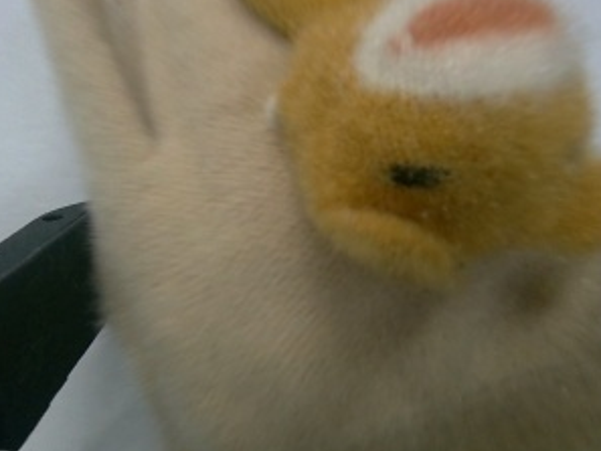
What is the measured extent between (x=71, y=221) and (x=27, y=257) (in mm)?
12

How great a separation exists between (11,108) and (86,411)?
0.086 m

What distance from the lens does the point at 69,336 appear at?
7.3cm

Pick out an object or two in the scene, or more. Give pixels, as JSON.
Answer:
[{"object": "plush glove", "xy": [304, 318]}]

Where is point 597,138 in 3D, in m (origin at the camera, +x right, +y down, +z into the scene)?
(0.080, -0.024, 0.117)

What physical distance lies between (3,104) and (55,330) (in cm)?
8.8

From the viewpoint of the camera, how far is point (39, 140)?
0.402 feet

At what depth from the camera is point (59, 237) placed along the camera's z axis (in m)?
0.070

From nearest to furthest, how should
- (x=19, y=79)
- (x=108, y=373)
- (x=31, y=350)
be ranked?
1. (x=31, y=350)
2. (x=108, y=373)
3. (x=19, y=79)

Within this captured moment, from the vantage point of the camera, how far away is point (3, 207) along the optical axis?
0.118 meters

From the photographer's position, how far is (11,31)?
131mm

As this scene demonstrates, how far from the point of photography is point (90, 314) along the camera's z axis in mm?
78

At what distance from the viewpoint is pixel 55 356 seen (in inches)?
2.74

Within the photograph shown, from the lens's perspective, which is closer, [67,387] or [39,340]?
[39,340]

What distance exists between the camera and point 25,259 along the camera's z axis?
0.064m

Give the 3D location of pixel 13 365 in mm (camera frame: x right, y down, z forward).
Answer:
(-40, 19, 61)

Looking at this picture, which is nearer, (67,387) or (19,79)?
(67,387)
